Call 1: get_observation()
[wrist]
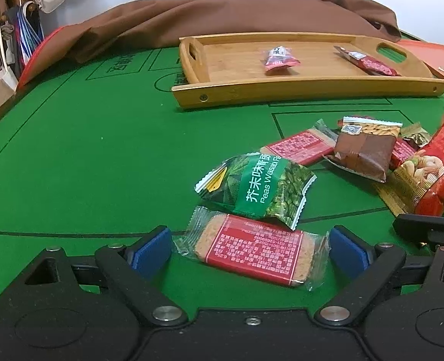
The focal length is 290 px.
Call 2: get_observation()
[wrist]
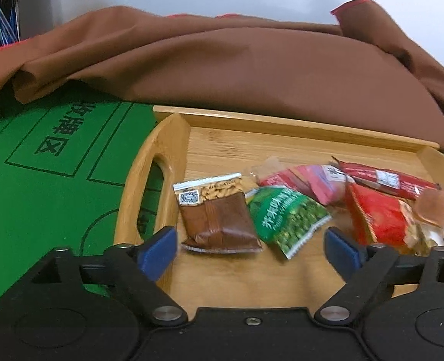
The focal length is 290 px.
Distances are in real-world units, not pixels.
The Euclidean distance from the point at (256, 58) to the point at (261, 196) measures 192 millimetres.
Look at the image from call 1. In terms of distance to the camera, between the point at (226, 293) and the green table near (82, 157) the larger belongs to the green table near (82, 157).
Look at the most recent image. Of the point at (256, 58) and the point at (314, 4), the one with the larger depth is the point at (314, 4).
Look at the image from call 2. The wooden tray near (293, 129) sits 301 millimetres from the camera.
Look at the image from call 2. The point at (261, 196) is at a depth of 213 millimetres.
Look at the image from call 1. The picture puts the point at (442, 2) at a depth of 819 millimetres.
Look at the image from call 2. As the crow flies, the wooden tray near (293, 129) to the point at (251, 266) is 168 millimetres.
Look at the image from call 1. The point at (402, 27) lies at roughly 939 millimetres from the camera.
